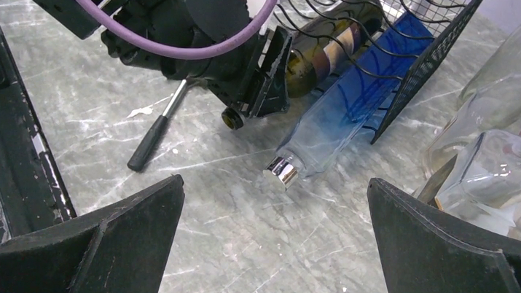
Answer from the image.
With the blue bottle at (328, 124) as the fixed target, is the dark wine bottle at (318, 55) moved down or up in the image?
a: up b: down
b
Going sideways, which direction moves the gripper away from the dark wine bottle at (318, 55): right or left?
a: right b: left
b
